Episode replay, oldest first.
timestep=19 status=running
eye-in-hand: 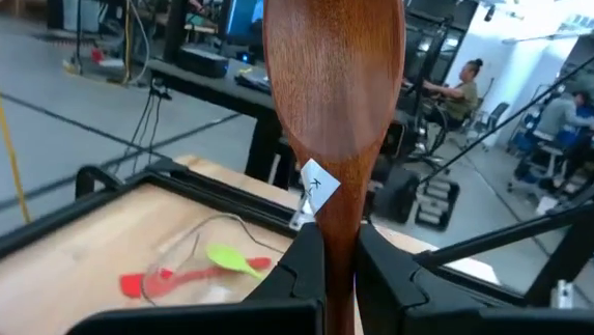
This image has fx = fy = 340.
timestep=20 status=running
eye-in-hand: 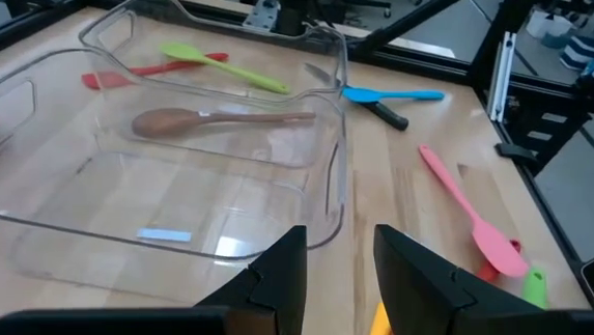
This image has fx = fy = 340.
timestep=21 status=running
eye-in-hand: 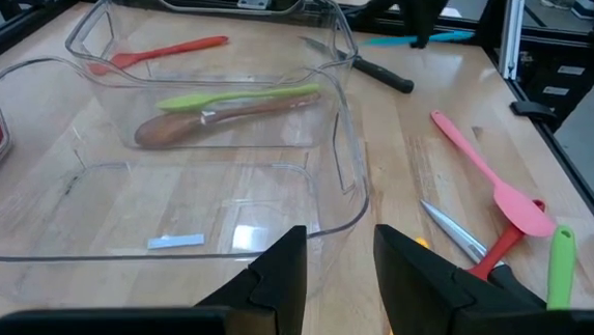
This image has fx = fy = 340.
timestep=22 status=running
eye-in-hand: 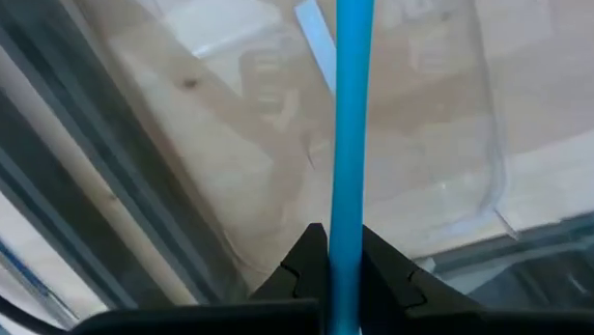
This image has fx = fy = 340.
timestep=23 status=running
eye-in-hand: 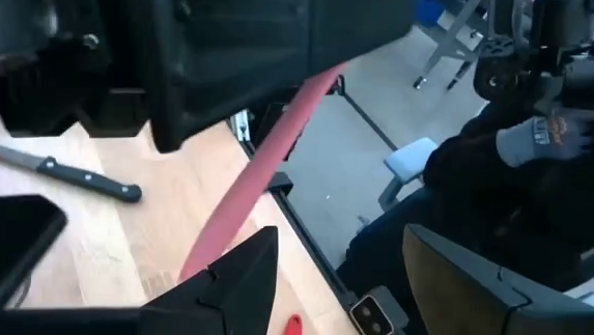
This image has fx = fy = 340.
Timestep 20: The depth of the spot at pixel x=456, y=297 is 0.06 m.
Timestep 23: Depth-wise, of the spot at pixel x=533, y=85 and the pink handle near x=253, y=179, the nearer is the pink handle near x=253, y=179.
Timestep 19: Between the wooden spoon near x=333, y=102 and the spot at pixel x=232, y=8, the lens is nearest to the wooden spoon near x=333, y=102.
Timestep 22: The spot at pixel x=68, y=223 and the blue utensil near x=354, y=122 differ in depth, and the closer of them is the blue utensil near x=354, y=122.
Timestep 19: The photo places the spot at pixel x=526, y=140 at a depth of 4.70 m.
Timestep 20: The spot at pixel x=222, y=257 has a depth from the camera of 0.28 m.
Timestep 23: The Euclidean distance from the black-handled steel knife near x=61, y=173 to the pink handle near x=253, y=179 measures 0.34 m.
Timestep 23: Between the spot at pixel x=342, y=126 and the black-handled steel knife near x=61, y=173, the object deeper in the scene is the spot at pixel x=342, y=126.
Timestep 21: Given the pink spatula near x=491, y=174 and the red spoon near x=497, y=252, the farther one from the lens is the pink spatula.
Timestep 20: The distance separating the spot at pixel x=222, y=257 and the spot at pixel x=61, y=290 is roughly 0.12 m.
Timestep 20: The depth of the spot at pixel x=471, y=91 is 0.60 m.
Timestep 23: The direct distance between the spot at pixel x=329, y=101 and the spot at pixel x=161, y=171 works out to 2.22 m.
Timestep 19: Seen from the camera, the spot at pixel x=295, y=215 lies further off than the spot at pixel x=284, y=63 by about 0.54 m.
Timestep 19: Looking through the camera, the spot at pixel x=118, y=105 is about 3.62 m away.
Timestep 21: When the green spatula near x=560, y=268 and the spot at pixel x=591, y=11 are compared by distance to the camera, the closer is the green spatula near x=560, y=268.
